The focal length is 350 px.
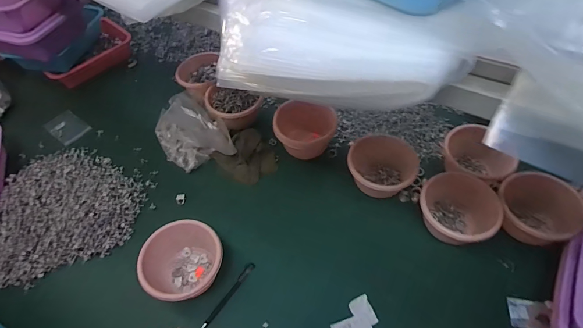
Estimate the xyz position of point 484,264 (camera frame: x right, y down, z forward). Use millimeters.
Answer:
(383, 199, 690)

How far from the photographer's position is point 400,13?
358 mm

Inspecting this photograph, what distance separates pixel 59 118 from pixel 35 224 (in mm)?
323

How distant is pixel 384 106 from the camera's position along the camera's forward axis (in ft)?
1.117

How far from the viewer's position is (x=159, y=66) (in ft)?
3.419

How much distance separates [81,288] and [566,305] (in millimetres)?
857

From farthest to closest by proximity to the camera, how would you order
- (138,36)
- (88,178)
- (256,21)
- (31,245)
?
(138,36) → (88,178) → (31,245) → (256,21)

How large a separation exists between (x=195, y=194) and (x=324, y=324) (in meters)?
0.393

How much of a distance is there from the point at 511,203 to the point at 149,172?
2.618 feet

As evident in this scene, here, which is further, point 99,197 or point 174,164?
point 174,164

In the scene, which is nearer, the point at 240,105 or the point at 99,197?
the point at 99,197

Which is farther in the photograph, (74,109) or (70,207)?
(74,109)

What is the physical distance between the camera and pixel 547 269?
662 mm

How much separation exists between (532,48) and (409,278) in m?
0.587

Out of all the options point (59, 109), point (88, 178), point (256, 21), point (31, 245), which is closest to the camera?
point (256, 21)

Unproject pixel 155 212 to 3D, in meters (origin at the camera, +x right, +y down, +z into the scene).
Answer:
(-0.300, 0.107, 0.770)

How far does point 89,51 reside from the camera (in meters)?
0.990

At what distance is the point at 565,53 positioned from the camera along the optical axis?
0.292m

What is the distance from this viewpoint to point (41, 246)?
700mm

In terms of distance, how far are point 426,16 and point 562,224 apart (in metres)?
0.596

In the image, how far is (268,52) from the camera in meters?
0.366

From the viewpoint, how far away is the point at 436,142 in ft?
2.834

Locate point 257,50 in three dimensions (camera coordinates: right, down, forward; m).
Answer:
(-0.036, -0.121, 0.371)
